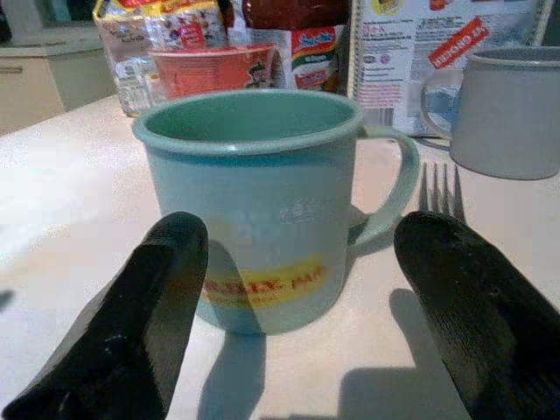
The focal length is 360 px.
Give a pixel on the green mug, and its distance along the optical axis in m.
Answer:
(262, 206), 0.108 m

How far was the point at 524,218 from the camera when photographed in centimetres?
20.3

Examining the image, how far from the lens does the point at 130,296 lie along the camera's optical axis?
65mm

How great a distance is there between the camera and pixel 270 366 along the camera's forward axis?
0.414 feet

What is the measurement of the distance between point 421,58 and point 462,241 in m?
0.261

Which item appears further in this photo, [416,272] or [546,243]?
[546,243]

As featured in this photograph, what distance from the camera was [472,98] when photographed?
250 millimetres

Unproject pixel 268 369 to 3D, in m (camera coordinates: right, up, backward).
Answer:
(-0.004, -0.057, -0.125)

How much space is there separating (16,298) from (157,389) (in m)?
0.135

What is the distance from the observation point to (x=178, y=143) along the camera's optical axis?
0.333ft

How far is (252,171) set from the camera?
0.101 meters

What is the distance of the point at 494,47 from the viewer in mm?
274

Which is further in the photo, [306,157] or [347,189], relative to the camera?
[347,189]

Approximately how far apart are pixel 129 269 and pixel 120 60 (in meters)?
0.418

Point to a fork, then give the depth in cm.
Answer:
(446, 194), 23.2 cm

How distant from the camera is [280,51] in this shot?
14.54 inches

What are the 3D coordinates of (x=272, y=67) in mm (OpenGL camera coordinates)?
(-8, 144, -369)

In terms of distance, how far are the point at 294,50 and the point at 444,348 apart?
345 mm

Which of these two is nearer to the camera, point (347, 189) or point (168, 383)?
point (168, 383)
